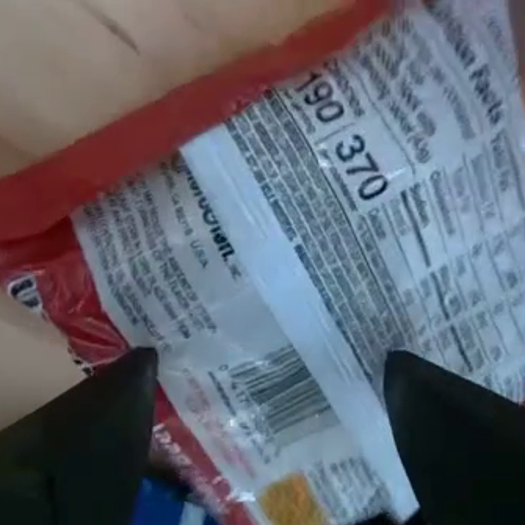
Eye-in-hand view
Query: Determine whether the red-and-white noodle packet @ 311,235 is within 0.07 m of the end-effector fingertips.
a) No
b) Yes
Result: b)
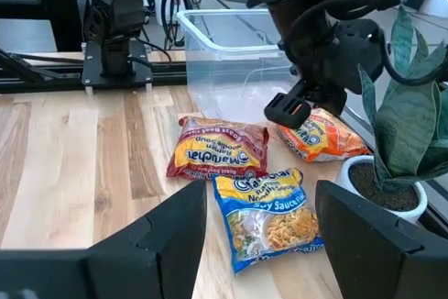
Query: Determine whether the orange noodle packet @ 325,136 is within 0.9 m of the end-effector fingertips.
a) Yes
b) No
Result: a)
